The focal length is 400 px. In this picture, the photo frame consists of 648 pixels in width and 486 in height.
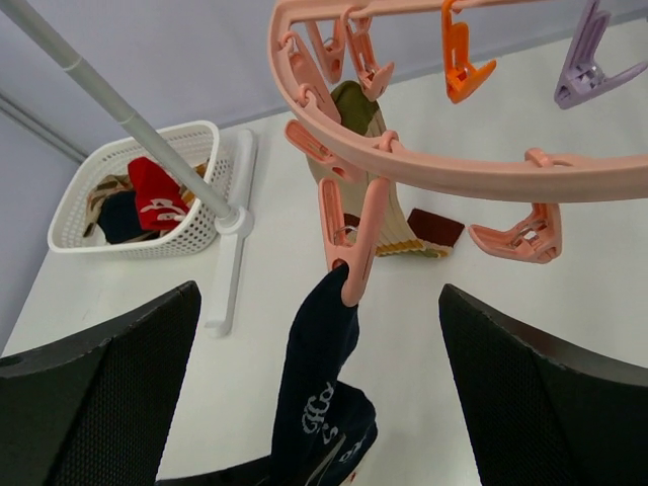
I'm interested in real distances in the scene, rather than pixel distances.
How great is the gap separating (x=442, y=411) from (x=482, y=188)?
343 millimetres

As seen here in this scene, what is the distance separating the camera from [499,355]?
9.8 centimetres

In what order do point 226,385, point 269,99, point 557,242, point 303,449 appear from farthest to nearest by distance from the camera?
1. point 269,99
2. point 226,385
3. point 303,449
4. point 557,242

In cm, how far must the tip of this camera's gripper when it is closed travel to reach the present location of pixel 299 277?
40.6

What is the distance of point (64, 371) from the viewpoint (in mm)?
72

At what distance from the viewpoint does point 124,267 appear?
712 mm

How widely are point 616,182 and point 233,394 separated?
495mm

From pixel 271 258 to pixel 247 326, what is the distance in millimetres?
104

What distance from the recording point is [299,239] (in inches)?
22.93

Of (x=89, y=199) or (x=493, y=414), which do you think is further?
(x=89, y=199)

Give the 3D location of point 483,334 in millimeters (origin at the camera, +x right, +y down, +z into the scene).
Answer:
(43, 25, 107)

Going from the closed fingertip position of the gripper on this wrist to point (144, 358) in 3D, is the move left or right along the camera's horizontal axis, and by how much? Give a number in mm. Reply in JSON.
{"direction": "left", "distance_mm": 45}

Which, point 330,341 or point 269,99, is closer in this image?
point 330,341

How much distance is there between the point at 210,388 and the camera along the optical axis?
529 mm

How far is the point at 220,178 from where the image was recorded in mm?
642

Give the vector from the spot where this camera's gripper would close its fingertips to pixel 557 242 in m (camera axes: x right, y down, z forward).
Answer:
(0.094, -0.018, 0.006)

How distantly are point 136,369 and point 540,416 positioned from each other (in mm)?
94

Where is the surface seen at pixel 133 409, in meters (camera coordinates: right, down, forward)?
(-0.048, 0.042, 0.098)

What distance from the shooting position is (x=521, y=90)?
1.791ft

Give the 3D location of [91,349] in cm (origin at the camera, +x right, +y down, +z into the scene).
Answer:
(-4.9, 2.3, 8.3)

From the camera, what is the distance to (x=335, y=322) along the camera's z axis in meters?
0.163

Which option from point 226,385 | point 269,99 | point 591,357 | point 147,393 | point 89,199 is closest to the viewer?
point 591,357

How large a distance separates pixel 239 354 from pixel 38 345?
44.1 cm

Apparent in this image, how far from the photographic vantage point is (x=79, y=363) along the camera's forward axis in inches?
3.04

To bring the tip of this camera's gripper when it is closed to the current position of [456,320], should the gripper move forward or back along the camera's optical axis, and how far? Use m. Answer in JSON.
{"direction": "back", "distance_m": 0.019}

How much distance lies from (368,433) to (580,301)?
0.287 m

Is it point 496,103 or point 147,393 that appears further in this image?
point 496,103
